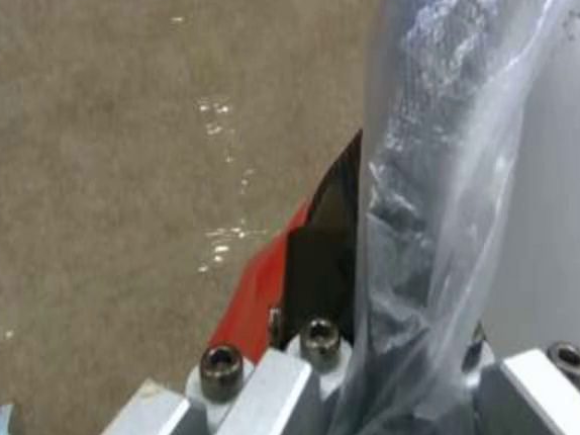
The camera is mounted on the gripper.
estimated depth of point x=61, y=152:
24.9in
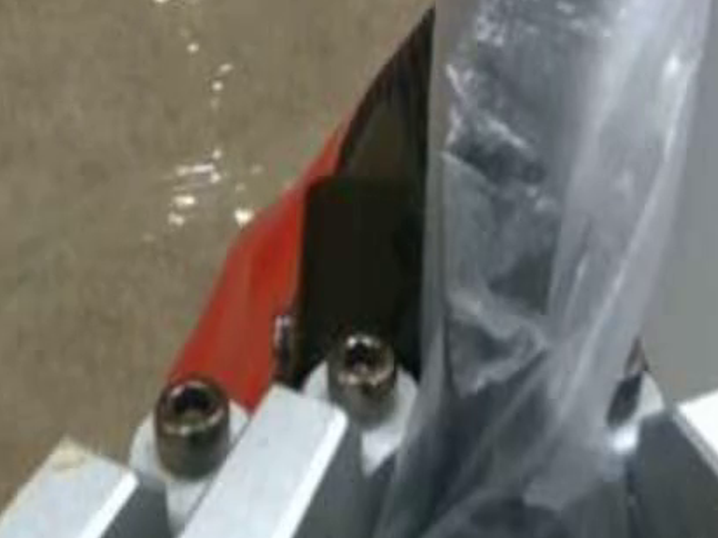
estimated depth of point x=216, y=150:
24.0in
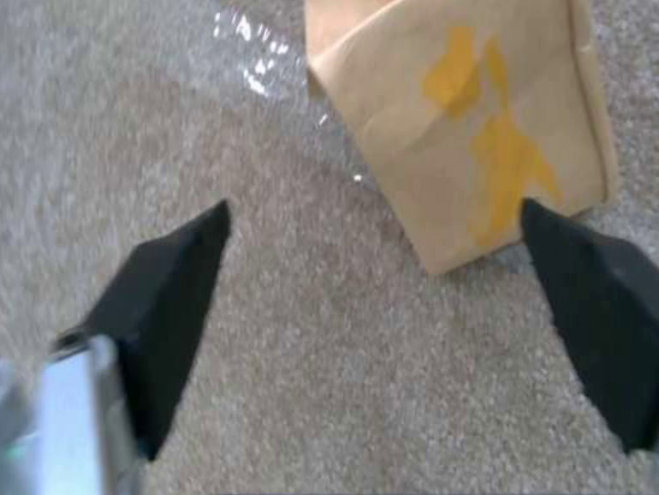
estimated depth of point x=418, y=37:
5.0in
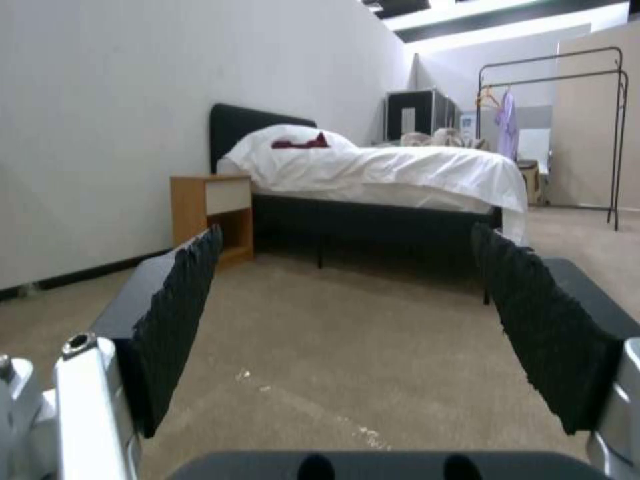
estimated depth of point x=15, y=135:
61.7in
